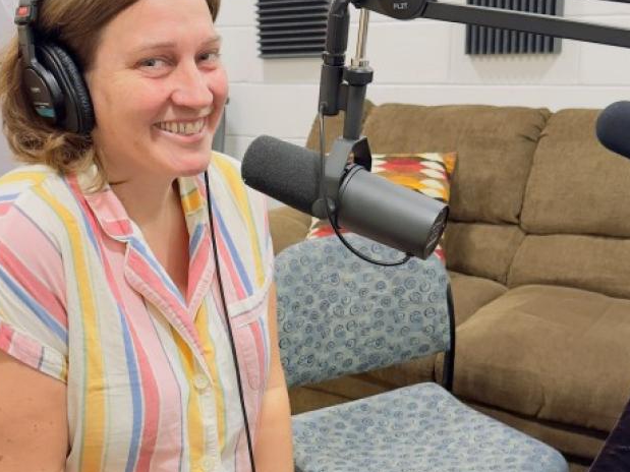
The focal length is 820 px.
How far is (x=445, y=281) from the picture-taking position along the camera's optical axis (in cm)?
198

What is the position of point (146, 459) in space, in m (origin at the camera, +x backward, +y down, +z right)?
(-1.07, 0.29, -0.22)

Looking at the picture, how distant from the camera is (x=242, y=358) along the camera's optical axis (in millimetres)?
1186

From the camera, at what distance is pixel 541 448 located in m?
1.72

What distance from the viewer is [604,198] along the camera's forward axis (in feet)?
8.38

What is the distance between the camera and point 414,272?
6.41 feet

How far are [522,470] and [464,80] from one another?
1.80 meters

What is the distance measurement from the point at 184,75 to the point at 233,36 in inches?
106

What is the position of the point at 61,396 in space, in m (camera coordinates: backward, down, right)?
(-1.00, 0.20, -0.31)

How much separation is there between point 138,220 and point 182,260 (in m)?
0.10

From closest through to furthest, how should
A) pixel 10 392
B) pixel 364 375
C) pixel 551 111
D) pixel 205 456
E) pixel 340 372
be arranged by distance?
pixel 10 392
pixel 205 456
pixel 340 372
pixel 364 375
pixel 551 111

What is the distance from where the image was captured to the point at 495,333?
89.2 inches

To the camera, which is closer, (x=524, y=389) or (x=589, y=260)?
(x=524, y=389)

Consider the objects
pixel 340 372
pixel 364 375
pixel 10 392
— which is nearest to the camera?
pixel 10 392

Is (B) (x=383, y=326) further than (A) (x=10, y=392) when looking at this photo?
Yes

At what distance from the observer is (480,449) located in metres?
1.73

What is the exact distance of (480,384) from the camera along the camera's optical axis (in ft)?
7.28

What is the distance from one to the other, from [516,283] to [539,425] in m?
0.62

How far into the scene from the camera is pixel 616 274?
2.51 m

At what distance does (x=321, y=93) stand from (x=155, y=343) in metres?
0.46

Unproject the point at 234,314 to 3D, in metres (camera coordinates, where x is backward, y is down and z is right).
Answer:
(-1.19, 0.11, -0.12)

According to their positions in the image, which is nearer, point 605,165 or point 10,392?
point 10,392

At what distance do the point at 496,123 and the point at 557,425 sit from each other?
1.10 meters
